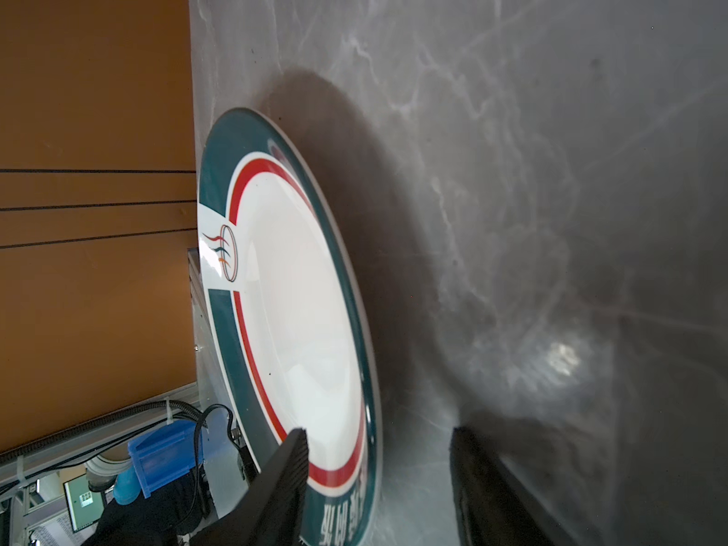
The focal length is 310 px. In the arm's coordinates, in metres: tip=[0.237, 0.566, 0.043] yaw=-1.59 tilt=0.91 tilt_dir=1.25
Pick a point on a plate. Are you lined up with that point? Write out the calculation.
Plate: pixel (288, 321)
Going straight down, the gripper lands at: (375, 444)
Error right in the image ≈ -0.094 m
Error up in the image ≈ 0.004 m
Image right, in the arm's axes = (cos(yaw), sin(yaw)) = (cos(-1.59), sin(-1.59)) = (-0.019, -1.000)
Image up, in the arm's axes = (-sin(yaw), cos(yaw)) = (1.000, -0.019)
Move = error right × image right + error up × image up = -0.094 × (-0.019, -1.000) + 0.004 × (1.000, -0.019) = (0.006, 0.094) m
New position = tip + move = (0.237, 0.566) + (0.006, 0.094) = (0.243, 0.660) m
Distance to move = √(0.006² + 0.094²) = 0.094 m
Lined up (within 0.02 m)? 0.094 ≥ 0.02, so no
